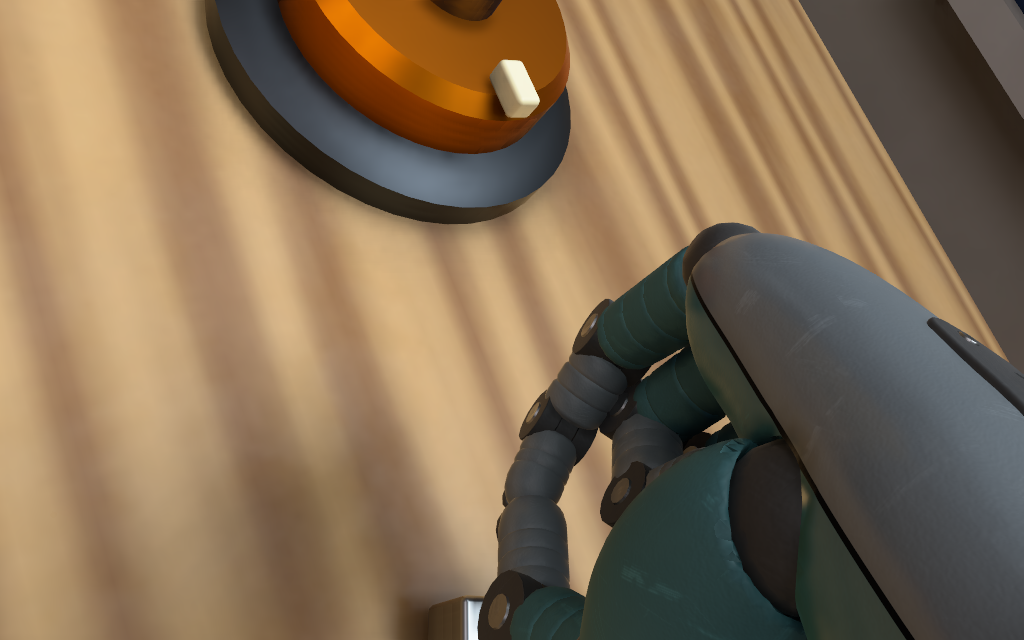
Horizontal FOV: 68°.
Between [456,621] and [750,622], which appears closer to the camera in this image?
[750,622]

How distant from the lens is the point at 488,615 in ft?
0.507

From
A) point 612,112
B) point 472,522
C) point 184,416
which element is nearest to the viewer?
point 184,416

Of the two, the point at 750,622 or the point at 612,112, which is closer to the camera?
the point at 750,622

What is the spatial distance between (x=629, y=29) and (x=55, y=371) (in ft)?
1.087

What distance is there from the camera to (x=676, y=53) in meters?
0.429

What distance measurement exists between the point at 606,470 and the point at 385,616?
0.098 metres

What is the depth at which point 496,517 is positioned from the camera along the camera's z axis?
9.52 inches

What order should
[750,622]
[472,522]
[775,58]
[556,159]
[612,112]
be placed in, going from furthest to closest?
[775,58] > [612,112] > [556,159] > [472,522] > [750,622]

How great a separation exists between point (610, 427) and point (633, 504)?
2.73 inches

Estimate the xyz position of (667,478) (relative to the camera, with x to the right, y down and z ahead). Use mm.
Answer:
(21, 22, 105)

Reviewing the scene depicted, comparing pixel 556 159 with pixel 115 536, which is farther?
pixel 556 159

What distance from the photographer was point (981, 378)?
0.092m

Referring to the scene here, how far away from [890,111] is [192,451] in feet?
5.971

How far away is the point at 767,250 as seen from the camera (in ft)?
0.405

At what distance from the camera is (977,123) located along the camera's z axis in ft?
5.129

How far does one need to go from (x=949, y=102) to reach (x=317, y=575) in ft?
5.823

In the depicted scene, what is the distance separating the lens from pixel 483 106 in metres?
0.258

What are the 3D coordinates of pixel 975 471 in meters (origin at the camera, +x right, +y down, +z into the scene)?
(0.047, 0.015, 0.077)

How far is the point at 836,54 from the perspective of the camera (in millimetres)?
1758

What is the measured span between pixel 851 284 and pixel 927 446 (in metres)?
0.036

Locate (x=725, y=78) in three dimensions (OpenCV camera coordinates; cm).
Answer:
(12.6, -14.2, 44.8)

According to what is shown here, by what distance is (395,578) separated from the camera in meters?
0.216
